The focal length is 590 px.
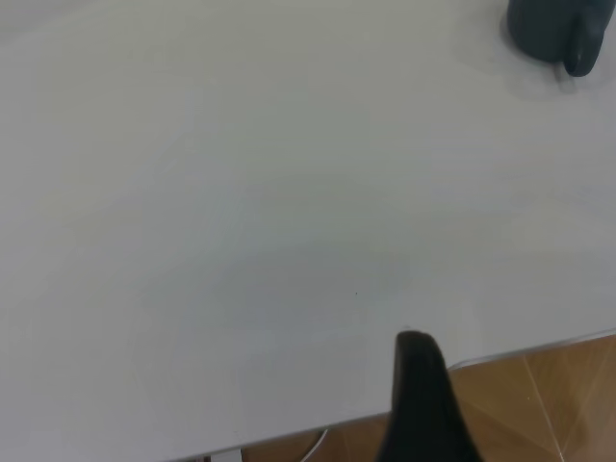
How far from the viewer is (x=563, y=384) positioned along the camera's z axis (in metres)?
1.252

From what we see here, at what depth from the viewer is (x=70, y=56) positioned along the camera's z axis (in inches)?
22.59

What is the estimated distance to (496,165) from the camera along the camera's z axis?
497 millimetres

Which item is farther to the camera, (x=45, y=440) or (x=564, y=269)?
(x=564, y=269)

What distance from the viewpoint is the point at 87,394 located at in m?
0.436

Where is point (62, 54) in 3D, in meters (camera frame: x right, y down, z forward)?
(-0.244, -0.178, 0.576)

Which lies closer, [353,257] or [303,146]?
[353,257]

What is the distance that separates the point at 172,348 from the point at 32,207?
0.182 metres

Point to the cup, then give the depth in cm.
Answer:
(559, 29), 49.0 cm

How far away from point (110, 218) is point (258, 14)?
0.250m

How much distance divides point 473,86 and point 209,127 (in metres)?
0.240

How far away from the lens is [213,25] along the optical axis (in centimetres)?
58.0

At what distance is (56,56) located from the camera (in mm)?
575

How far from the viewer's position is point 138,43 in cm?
57.5

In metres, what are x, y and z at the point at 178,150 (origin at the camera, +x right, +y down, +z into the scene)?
(-0.120, -0.077, 0.521)

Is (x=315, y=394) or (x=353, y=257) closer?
(x=315, y=394)

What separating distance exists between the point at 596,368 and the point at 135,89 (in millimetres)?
1121

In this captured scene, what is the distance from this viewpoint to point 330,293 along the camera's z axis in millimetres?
458
